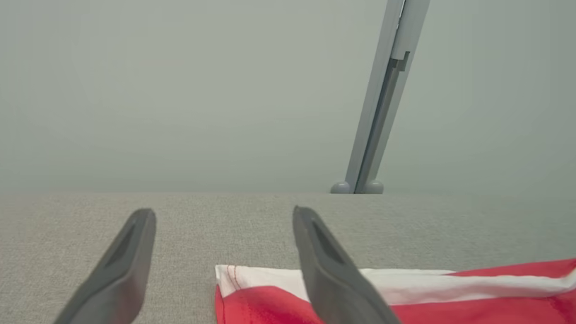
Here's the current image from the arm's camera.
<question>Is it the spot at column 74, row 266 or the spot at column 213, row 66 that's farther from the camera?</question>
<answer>The spot at column 213, row 66.</answer>
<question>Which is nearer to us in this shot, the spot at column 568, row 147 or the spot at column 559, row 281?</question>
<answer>The spot at column 559, row 281.</answer>
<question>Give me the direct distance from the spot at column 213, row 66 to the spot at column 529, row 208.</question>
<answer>0.513m.</answer>
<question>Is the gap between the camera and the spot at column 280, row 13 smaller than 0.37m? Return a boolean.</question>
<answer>False</answer>
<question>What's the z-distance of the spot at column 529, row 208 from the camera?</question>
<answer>0.485m.</answer>
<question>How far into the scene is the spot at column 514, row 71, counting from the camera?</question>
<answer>0.759m.</answer>
